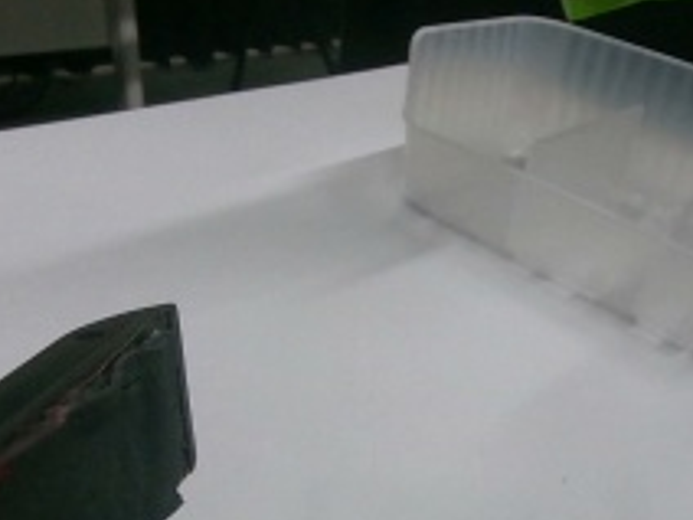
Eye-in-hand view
**Question:** what's the real distance pixel (416, 394) to the container at (645, 197)
Use centimetres. No need to be exact. If it isn't there, say can't see it.
**Answer:** about 24 cm

**Question:** Which one is closer up, pixel (488, 168) or pixel (223, 374)?
**Answer:** pixel (223, 374)

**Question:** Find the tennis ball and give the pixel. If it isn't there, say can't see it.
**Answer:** can't see it

